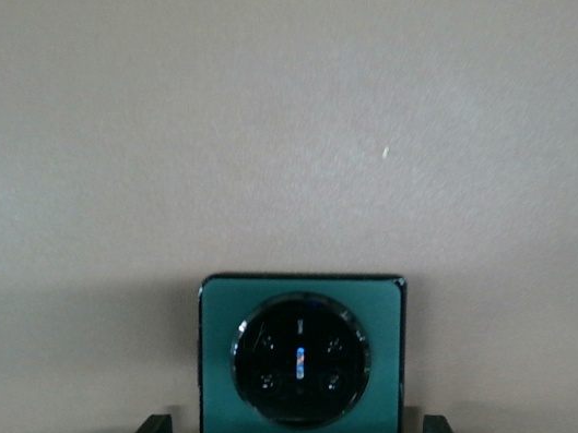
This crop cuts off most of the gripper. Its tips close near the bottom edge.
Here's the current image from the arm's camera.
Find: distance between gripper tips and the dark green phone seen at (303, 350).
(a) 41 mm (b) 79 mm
a

